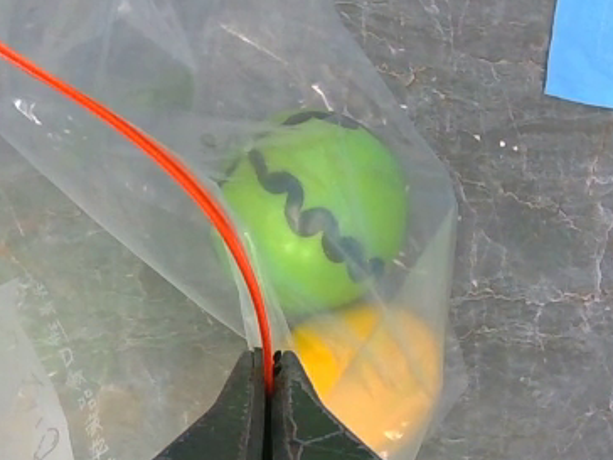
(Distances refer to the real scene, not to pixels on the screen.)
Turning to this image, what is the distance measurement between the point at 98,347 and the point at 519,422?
0.21m

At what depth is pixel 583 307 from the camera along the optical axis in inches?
13.51

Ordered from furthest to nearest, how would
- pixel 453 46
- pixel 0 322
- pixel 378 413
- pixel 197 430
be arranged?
pixel 453 46 > pixel 378 413 > pixel 0 322 > pixel 197 430

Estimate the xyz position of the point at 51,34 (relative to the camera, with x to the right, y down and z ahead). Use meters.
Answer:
(-0.119, -0.091, 0.308)

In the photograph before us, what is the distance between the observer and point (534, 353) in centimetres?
33.6

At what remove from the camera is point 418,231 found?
331mm

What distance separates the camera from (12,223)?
29.8 centimetres

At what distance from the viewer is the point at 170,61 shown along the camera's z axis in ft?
1.04

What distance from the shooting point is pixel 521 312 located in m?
0.34

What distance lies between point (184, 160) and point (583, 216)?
0.21 meters

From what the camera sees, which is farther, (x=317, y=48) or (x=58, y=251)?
(x=317, y=48)

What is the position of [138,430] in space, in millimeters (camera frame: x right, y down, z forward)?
(-79, 94, 299)

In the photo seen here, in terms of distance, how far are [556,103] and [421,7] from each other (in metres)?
0.09

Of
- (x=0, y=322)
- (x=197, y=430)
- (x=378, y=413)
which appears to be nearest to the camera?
(x=197, y=430)

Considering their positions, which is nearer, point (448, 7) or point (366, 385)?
point (366, 385)

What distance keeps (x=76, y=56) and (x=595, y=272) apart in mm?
279

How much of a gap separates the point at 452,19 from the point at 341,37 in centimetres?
5.9

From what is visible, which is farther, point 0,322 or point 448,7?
point 448,7

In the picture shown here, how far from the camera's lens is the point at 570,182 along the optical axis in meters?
0.35

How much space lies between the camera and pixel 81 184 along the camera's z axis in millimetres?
305

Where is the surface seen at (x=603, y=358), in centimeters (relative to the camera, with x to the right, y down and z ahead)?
(15.4, 6.7, 34.3)

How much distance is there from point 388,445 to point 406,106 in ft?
0.55

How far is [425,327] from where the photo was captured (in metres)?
0.33
